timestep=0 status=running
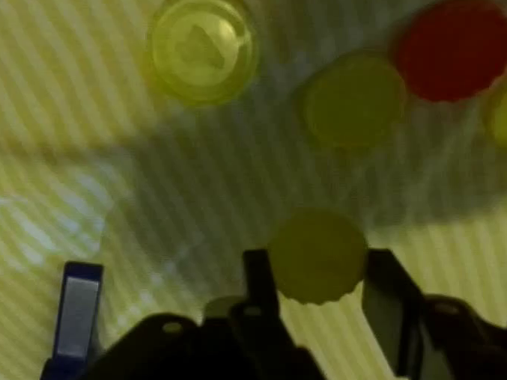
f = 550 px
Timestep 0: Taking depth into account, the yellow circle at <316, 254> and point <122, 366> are 70 millimetres apart.
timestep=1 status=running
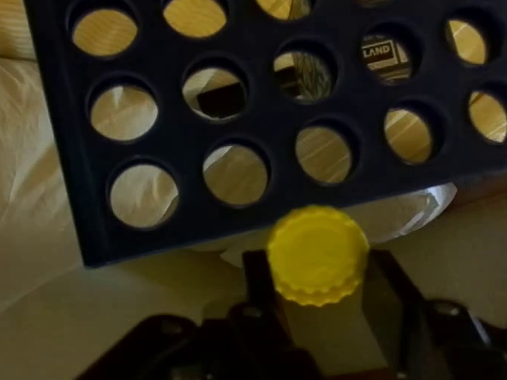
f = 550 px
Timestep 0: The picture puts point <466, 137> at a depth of 186 millimetres.
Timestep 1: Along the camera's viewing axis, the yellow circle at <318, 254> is 169 millimetres out.
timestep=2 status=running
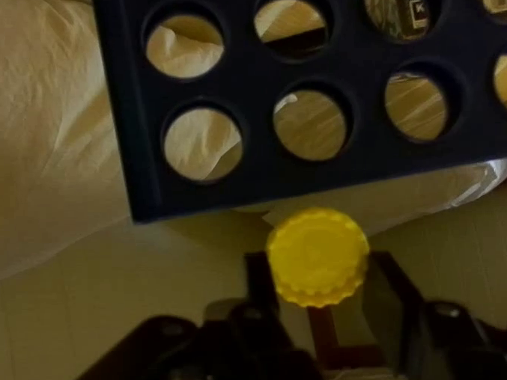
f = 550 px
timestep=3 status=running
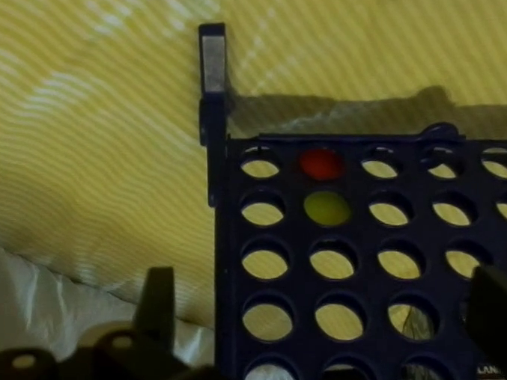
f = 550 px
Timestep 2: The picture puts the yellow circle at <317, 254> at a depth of 165 millimetres.
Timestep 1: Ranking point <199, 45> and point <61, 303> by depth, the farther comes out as point <61, 303>.
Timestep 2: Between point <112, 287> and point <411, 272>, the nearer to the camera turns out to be point <112, 287>.
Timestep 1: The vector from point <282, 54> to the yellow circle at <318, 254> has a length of 83 millimetres.
